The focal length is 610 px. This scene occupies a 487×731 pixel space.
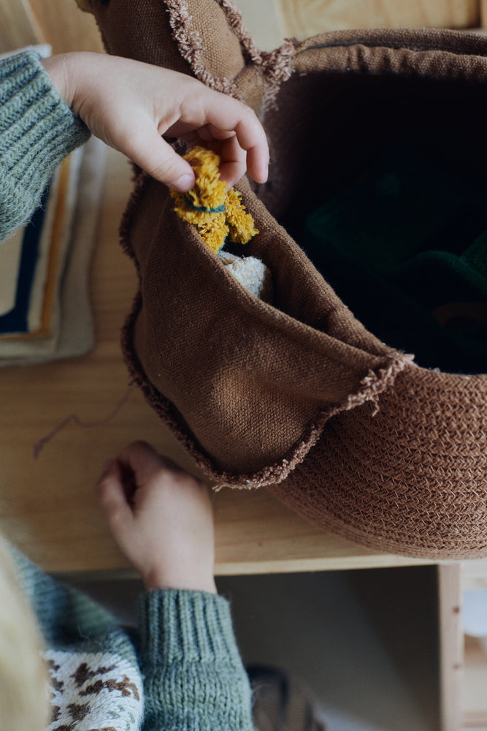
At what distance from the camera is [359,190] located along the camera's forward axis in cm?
65

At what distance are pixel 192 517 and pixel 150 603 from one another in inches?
3.0

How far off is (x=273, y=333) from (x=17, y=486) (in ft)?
1.15

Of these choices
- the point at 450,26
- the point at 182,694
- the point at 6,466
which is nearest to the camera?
the point at 182,694

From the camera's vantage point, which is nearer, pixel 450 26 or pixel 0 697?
pixel 0 697

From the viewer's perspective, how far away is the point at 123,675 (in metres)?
0.47

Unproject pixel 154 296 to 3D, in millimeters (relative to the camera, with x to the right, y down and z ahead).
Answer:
(-58, -45, 398)

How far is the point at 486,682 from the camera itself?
0.77 m

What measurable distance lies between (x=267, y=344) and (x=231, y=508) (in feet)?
0.80

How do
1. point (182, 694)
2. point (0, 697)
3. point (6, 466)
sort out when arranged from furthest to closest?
1. point (6, 466)
2. point (182, 694)
3. point (0, 697)

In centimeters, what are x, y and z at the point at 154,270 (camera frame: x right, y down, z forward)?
(-6, -6, 40)

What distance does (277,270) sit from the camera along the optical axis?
1.25 feet

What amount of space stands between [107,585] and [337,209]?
0.64 m

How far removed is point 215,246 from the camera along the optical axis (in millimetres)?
386

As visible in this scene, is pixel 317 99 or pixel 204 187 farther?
pixel 317 99

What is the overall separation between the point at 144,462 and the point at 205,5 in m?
0.36

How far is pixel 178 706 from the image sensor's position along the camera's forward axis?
47 cm

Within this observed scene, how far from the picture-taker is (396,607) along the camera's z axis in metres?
0.88

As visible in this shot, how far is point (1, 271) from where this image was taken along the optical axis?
0.63m

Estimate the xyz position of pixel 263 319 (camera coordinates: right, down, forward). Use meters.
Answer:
(0.01, -0.03, 0.33)

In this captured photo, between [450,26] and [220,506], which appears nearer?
[220,506]

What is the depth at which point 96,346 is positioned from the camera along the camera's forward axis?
24.6 inches

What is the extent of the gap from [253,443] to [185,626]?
0.67ft
